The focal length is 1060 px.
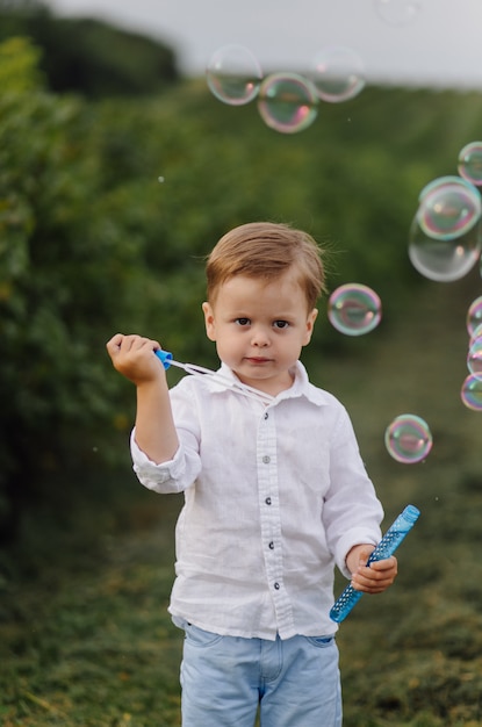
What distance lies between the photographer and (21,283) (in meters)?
4.72

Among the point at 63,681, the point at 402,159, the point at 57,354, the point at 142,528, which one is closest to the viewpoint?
the point at 63,681

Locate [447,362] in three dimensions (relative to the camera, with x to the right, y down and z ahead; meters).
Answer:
(2.11, -0.01, 10.84)

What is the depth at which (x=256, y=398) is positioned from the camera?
236 cm

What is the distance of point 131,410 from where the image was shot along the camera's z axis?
17.3 feet

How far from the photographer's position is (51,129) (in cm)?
499

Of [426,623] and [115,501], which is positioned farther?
[115,501]

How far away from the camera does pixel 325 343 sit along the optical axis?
11250 millimetres

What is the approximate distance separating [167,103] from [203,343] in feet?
54.4

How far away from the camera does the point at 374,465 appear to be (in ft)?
22.8

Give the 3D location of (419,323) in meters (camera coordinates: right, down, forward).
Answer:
(2.25, -0.51, 13.38)

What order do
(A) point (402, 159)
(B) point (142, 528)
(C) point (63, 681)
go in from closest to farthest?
1. (C) point (63, 681)
2. (B) point (142, 528)
3. (A) point (402, 159)

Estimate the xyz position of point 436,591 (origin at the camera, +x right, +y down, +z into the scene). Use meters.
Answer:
(0.85, 1.00, 4.65)

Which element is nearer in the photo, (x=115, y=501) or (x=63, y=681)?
(x=63, y=681)

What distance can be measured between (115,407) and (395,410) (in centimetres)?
395

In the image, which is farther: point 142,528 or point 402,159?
point 402,159

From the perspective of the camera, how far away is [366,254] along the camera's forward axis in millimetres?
12203

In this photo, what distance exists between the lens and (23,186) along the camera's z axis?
14.8 ft

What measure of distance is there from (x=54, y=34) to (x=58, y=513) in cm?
1738

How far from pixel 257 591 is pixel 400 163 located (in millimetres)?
20067

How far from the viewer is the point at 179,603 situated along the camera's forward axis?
235 centimetres

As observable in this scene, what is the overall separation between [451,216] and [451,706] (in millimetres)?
1724

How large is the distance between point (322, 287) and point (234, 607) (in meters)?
0.76
